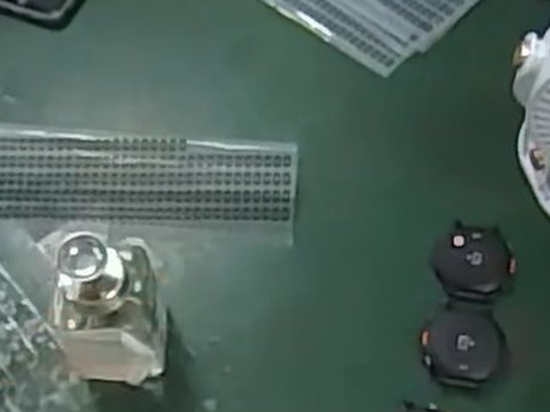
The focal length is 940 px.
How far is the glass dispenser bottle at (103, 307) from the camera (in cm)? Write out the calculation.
Edges: (98, 234), (98, 381)
Physical size ~ 8.5 cm
Size in the image = 381 - 234 = 147 px
Distance from the camera = focal length * physical size / size in the image = 940 * 8.5 / 147 = 54.4 cm
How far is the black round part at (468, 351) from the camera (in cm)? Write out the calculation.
Edges: (419, 346), (506, 346)
Physical size ~ 5.3 cm
Size in the image = 506 - 419 = 87 px
Distance from the camera = focal length * physical size / size in the image = 940 * 5.3 / 87 = 57.3 cm
